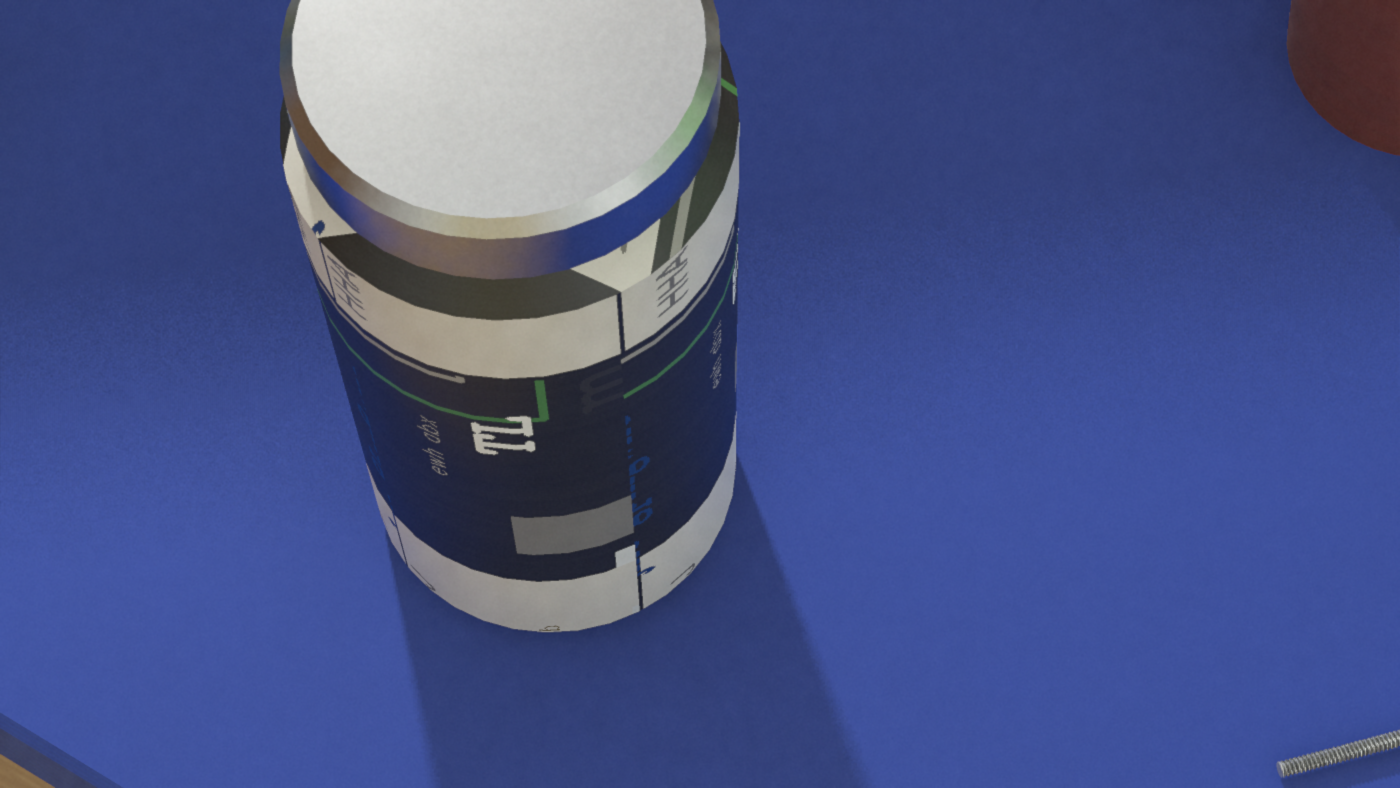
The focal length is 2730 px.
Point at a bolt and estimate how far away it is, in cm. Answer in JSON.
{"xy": [1339, 754], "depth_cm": 46.9}
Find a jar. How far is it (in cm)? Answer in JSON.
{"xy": [527, 285], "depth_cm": 37.0}
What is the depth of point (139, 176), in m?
0.526
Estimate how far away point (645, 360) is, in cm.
39.6
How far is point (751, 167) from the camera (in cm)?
52.6
